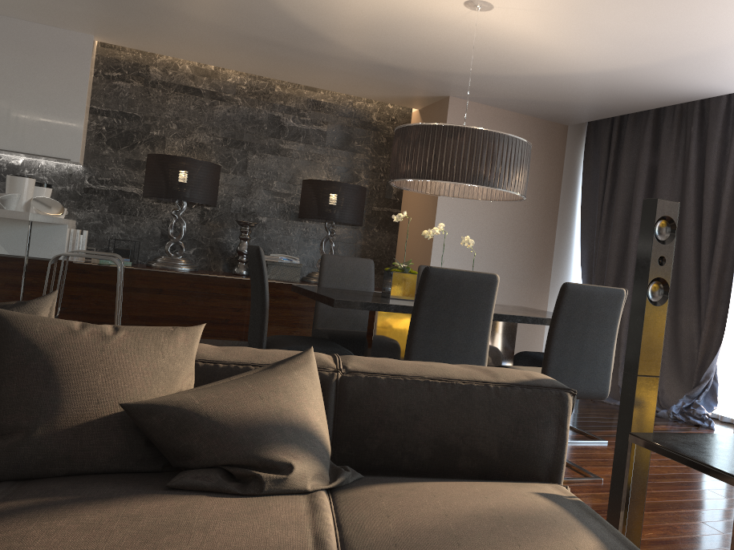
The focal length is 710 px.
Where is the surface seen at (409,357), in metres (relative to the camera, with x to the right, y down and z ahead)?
(0.18, 0.36, 3.06)

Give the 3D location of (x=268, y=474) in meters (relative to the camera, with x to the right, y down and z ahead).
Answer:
(-0.20, 0.42, 1.53)

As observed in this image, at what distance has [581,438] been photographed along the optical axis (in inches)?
169

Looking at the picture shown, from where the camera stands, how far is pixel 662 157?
5.82m

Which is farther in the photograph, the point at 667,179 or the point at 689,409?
the point at 667,179

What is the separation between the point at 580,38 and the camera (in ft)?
14.1

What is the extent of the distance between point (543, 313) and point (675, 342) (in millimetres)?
2183

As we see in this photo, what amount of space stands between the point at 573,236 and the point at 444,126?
3599mm

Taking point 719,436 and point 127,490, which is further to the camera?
point 719,436

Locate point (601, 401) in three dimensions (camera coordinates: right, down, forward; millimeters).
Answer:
(1940, 1054, 5680)

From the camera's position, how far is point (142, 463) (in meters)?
1.62

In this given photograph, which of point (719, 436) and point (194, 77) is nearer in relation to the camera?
point (719, 436)

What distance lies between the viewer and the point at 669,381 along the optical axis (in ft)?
18.3

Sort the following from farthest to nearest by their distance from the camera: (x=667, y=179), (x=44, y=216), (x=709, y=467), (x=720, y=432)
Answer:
(x=667, y=179), (x=720, y=432), (x=44, y=216), (x=709, y=467)

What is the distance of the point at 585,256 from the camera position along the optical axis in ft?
22.3

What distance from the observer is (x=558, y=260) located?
682 centimetres

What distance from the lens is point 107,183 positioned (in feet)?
21.1

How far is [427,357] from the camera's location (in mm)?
3073

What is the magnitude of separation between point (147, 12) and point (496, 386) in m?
4.29

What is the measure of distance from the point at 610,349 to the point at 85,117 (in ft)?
15.5

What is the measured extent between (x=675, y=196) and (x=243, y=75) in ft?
13.3

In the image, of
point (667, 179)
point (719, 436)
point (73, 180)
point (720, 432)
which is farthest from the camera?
point (73, 180)

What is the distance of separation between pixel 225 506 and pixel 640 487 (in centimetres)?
143
